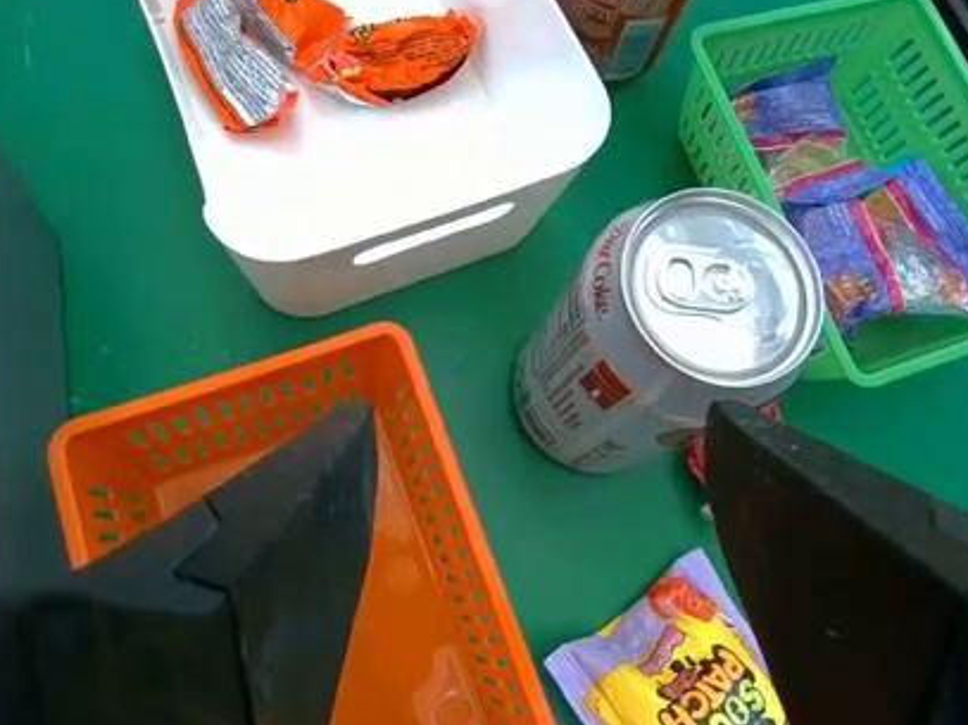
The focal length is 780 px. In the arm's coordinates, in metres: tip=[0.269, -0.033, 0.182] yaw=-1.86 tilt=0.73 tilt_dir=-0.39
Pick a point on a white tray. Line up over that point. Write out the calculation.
White tray: at (419, 177)
Going straight down, the gripper lands at: (460, 541)
Gap right in the picture: about -0.014 m
Gap up in the picture: about 0.153 m
Picture right, in the arm's axes = (cos(yaw), sin(yaw)) = (cos(-1.86), sin(-1.86)) = (-0.285, -0.958)
Picture up, in the arm's axes = (-sin(yaw), cos(yaw)) = (0.958, -0.285)
Move = gap right * picture right + gap up * picture up = -0.014 * (-0.285, -0.958) + 0.153 * (0.958, -0.285) = (0.151, -0.030) m
New position = tip + move = (0.269, -0.033) + (0.151, -0.030) = (0.420, -0.063) m
Length of the move = sqrt(0.151^2 + (-0.030)^2) = 0.154 m
Already lined up (within 0.02 m)? 0.154 >= 0.02, so no
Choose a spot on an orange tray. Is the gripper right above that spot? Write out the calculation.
Orange tray: at (403, 585)
Going straight down, the gripper lands at: (460, 541)
Gap right in the picture: about -0.016 m
Gap up in the picture: about -0.011 m
Picture right, in the arm's axes = (cos(yaw), sin(yaw)) = (cos(-1.86), sin(-1.86)) = (-0.285, -0.958)
Picture up, in the arm's axes = (-sin(yaw), cos(yaw)) = (0.958, -0.285)
Move = gap right * picture right + gap up * picture up = -0.016 * (-0.285, -0.958) + (-0.011) * (0.958, -0.285) = (-0.006, 0.018) m
New position = tip + move = (0.269, -0.033) + (-0.006, 0.018) = (0.263, -0.015) m
Length of the move = sqrt((-0.006)^2 + 0.018^2) = 0.019 m
Lined up (within 0.02 m)? 0.019 < 0.02, so yes
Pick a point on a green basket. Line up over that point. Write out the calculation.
Green basket: at (945, 155)
Going straight down, the gripper lands at: (460, 541)
Gap right in the picture: about 0.209 m
Gap up in the picture: about 0.161 m
Picture right, in the arm's axes = (cos(yaw), sin(yaw)) = (cos(-1.86), sin(-1.86)) = (-0.285, -0.958)
Picture up, in the arm's axes = (-sin(yaw), cos(yaw)) = (0.958, -0.285)
Move = gap right * picture right + gap up * picture up = 0.209 * (-0.285, -0.958) + 0.161 * (0.958, -0.285) = (0.095, -0.246) m
New position = tip + move = (0.269, -0.033) + (0.095, -0.246) = (0.364, -0.279) m
Length of the move = sqrt(0.095^2 + (-0.246)^2) = 0.264 m
Already lined up (within 0.02 m)? 0.264 >= 0.02, so no
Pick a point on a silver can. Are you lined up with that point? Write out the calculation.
Silver can: at (674, 357)
Going straight down, the gripper lands at: (460, 541)
Gap right in the picture: about 0.046 m
Gap up in the picture: about 0.037 m
Picture right, in the arm's axes = (cos(yaw), sin(yaw)) = (cos(-1.86), sin(-1.86)) = (-0.285, -0.958)
Picture up, in the arm's axes = (-sin(yaw), cos(yaw)) = (0.958, -0.285)
Move = gap right * picture right + gap up * picture up = 0.046 * (-0.285, -0.958) + 0.037 * (0.958, -0.285) = (0.022, -0.055) m
New position = tip + move = (0.269, -0.033) + (0.022, -0.055) = (0.291, -0.088) m
Length of the move = sqrt(0.022^2 + (-0.055)^2) = 0.059 m
Lined up (within 0.02 m)? 0.059 >= 0.02, so no
